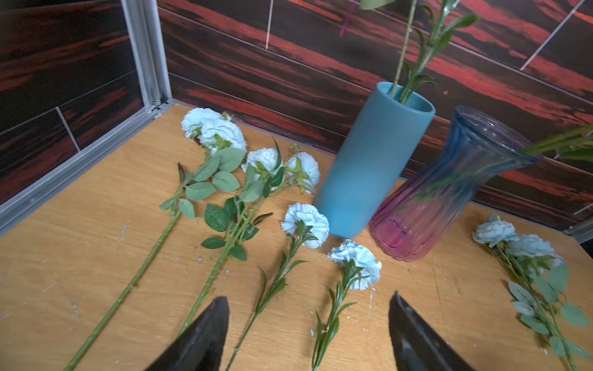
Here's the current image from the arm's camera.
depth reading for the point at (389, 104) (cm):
22
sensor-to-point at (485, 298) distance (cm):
35
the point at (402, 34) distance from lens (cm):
35
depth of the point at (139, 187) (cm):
31
